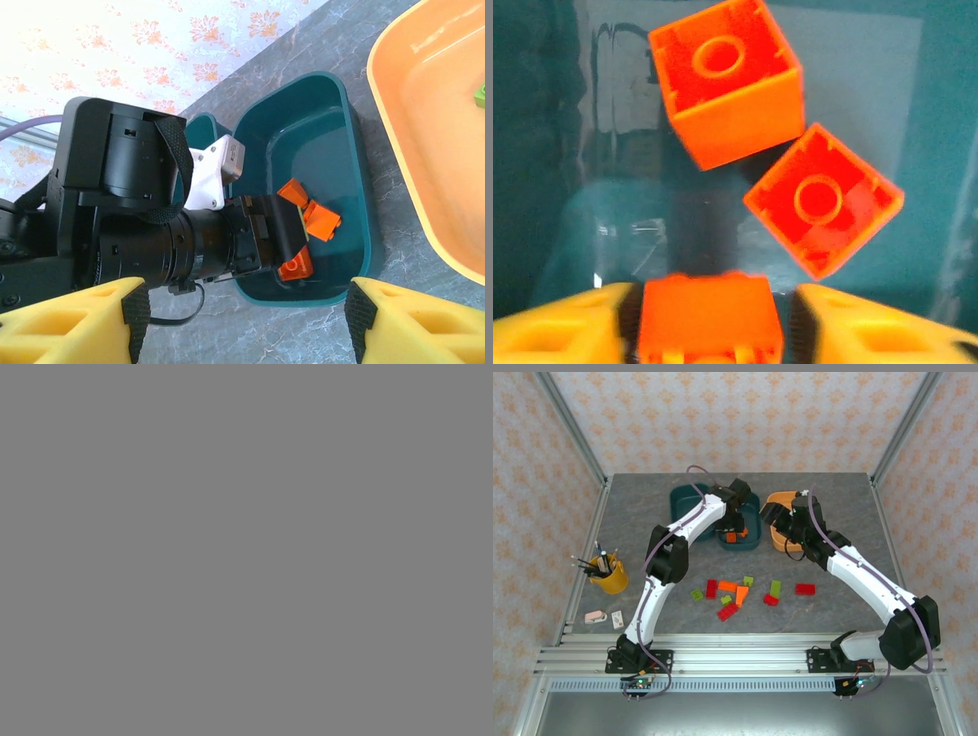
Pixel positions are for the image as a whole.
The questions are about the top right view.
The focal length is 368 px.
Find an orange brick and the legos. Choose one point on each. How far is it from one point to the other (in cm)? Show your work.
Orange brick: at (710, 332), depth ≈ 7.4 cm
Legos: at (728, 79), depth ≈ 9.1 cm
Offset across the image ≈ 5.5 cm
Depth offset = 9.1 - 7.4 = 1.7 cm
Total distance = √(offset across the image² + depth offset²) = √(5.5² + 1.7²) = 5.8 cm
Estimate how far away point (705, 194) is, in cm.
12.3
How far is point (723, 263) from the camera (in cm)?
13.1
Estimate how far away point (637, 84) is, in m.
0.114
